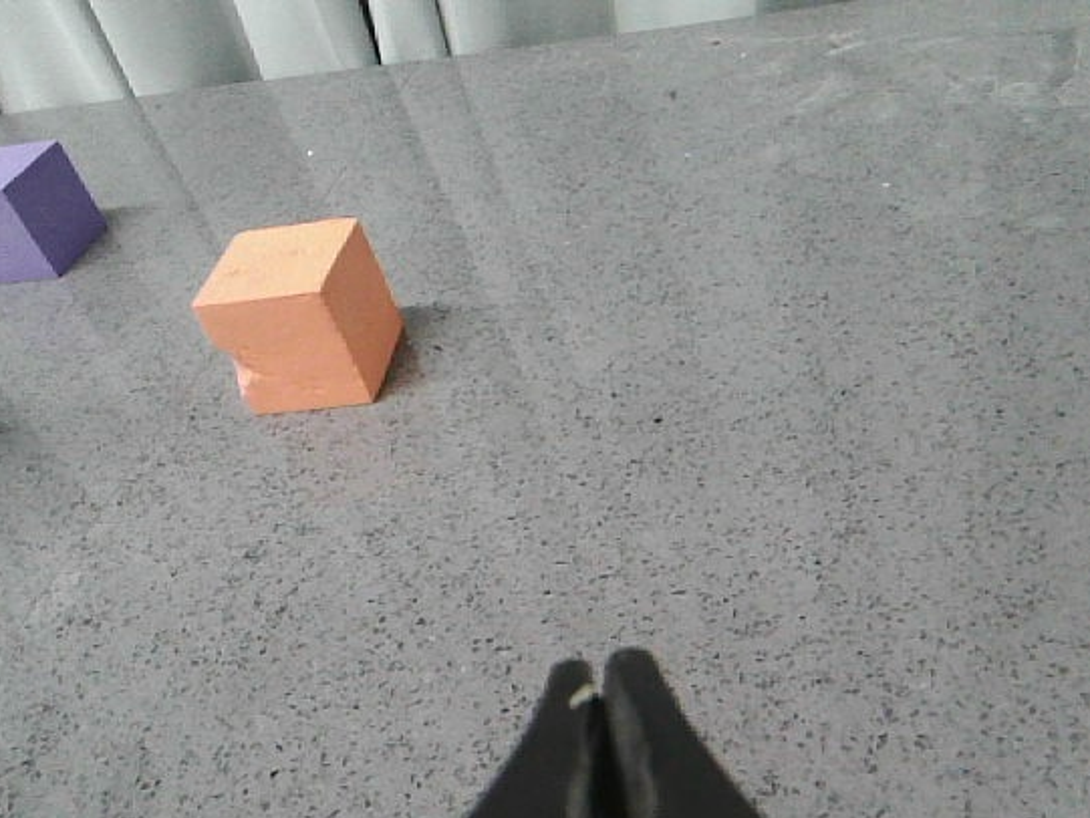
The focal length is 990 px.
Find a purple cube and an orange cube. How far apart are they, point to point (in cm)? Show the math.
Purple cube: at (29, 216), depth ≈ 58.0 cm
Orange cube: at (297, 303), depth ≈ 41.2 cm
Difference in the image plane ≈ 21.9 cm
Depth difference = 58.0 - 41.2 = 16.8 cm
Total distance = √(difference in the image plane² + depth difference²) = √(21.9² + 16.8²) = 27.6 cm
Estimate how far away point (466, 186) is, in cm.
58.5
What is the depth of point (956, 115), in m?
0.532
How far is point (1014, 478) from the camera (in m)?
0.344
